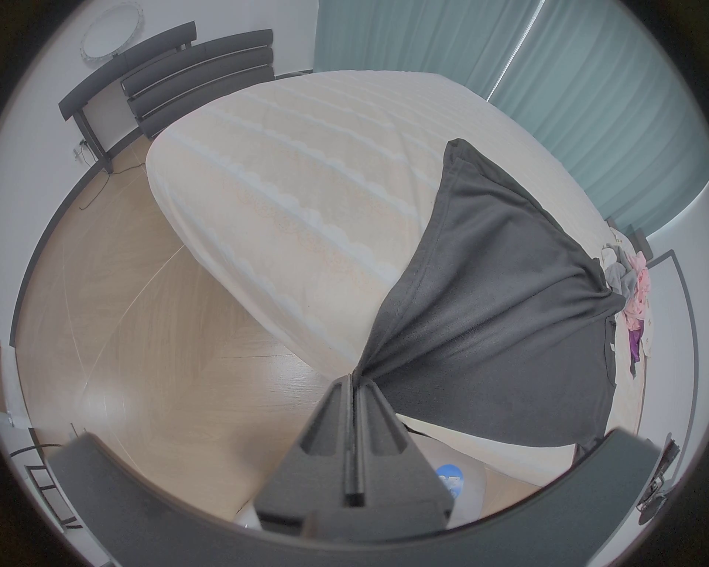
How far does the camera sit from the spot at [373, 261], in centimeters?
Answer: 16.3
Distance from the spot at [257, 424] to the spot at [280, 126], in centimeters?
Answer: 67.4
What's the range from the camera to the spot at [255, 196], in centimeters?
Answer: 16.7
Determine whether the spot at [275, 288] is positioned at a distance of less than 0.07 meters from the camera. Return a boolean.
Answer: False
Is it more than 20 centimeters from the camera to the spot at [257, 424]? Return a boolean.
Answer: True
